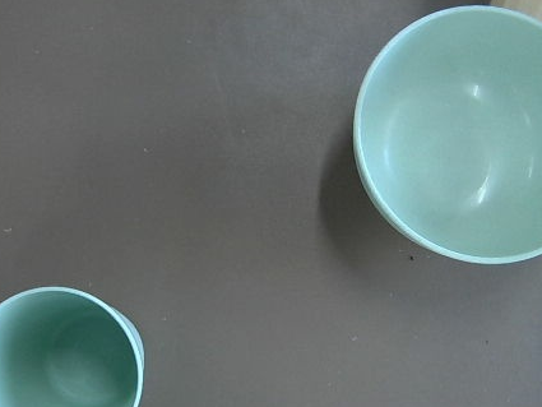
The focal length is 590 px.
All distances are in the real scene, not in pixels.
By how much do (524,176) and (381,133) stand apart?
85 millimetres

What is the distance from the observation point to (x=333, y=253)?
34.8 centimetres

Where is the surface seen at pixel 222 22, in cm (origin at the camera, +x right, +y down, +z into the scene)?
(-3.0, -11.0, 36.5)

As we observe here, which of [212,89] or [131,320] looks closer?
[131,320]

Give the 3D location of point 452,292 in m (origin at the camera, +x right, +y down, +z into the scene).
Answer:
(0.107, 0.053, 0.350)

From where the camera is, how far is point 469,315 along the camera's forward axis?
0.35m

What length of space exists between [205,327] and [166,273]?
39mm

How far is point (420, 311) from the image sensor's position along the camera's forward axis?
347 mm

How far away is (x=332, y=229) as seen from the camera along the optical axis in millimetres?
350

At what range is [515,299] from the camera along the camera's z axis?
1.157 ft

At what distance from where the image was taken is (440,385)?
341mm

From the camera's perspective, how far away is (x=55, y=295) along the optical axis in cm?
26.4

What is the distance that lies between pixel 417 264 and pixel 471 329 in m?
0.05

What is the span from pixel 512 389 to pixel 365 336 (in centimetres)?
9.1

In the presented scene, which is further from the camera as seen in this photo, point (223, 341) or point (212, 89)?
point (212, 89)

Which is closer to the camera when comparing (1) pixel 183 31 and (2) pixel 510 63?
(2) pixel 510 63

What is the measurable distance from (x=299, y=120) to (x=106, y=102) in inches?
4.54

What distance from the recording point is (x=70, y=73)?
1.155 feet

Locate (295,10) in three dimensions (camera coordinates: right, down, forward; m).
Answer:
(0.015, -0.118, 0.369)

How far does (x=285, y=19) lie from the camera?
1.207 feet

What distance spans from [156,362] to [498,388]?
0.652ft
